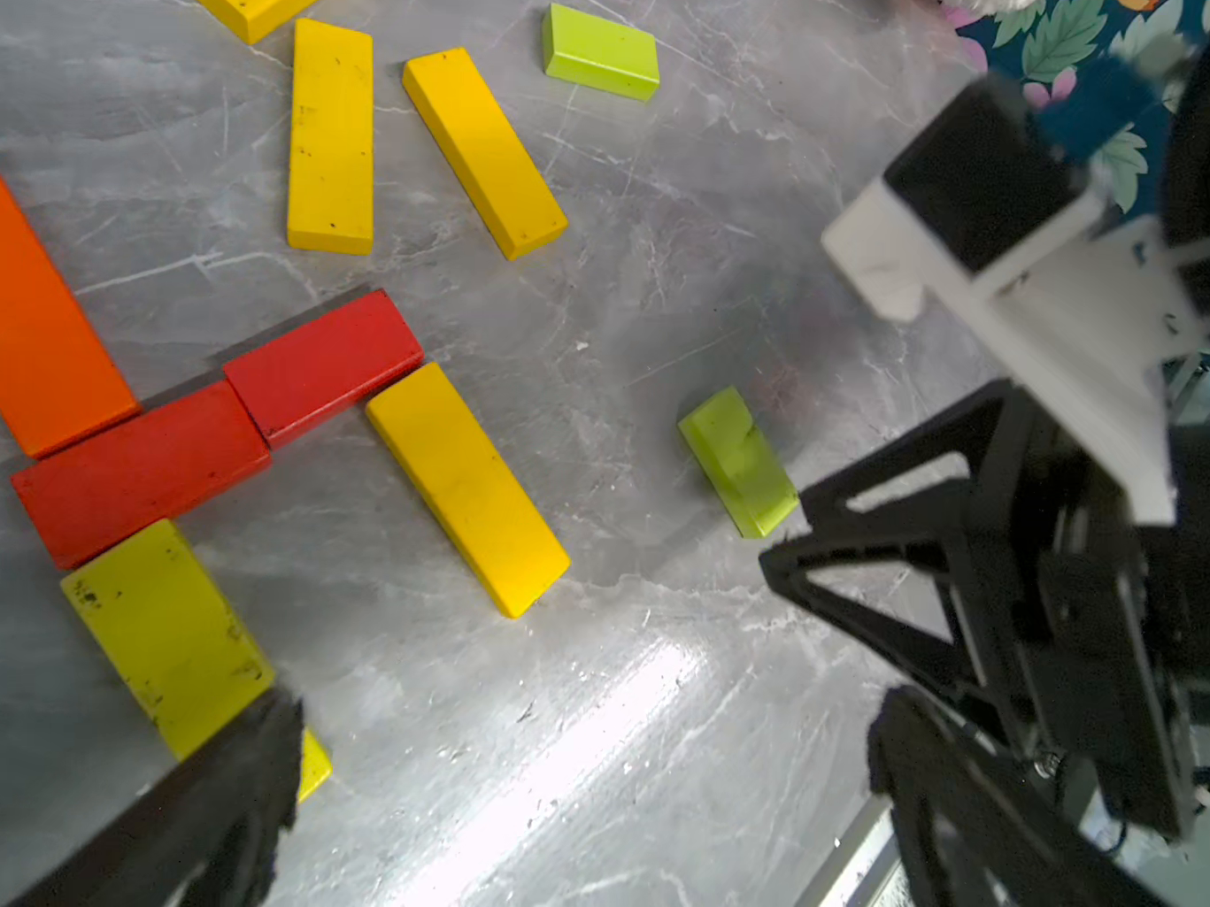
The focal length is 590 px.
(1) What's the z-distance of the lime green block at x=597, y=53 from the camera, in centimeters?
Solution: 30.3 centimeters
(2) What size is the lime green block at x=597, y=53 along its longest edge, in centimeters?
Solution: 6.2 centimeters
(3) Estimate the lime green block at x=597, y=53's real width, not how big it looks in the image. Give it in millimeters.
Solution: 35 millimeters
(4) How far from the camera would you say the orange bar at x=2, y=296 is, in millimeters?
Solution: 177 millimeters
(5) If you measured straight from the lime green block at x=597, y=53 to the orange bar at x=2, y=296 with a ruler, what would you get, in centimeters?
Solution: 25.4 centimeters
